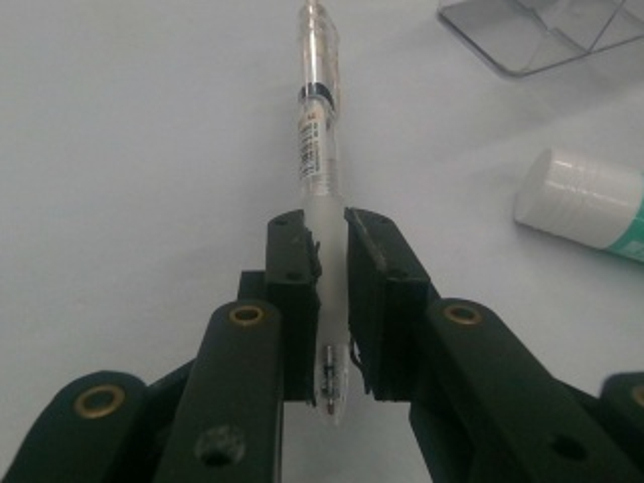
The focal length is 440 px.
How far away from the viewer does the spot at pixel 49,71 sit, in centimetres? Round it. 18 centimetres
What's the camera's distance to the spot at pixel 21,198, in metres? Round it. 0.14 metres
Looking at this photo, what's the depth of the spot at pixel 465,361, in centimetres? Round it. 6 centimetres
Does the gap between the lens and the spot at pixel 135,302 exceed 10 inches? no
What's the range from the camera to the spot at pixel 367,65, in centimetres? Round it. 20 centimetres
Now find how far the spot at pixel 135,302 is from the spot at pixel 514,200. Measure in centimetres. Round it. 13 centimetres
